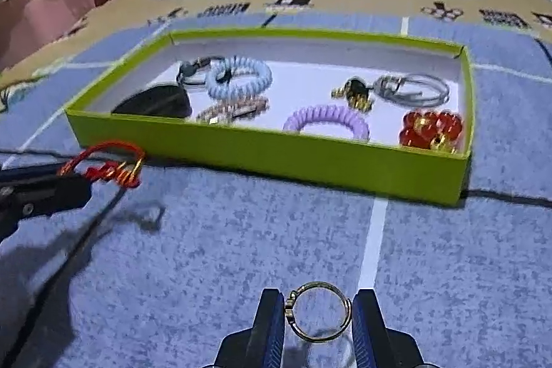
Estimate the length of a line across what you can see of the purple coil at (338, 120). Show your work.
Physical size ≈ 4.9 cm
Opposite edges: (291, 114), (366, 124)
Size in the image = √((366 - 291)² + (124 - 114)²) = 76 px
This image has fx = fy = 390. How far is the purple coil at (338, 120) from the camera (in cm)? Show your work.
Distance = focal length · physical size / size in the image = 390 · 4.9 / 76 = 25.1 cm
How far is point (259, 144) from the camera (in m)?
0.200
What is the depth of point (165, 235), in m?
0.192
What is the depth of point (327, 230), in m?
0.189
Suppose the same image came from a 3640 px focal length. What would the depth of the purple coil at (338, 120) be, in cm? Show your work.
Distance = focal length · physical size / size in the image = 3640 · 4.9 / 76 = 234.7 cm
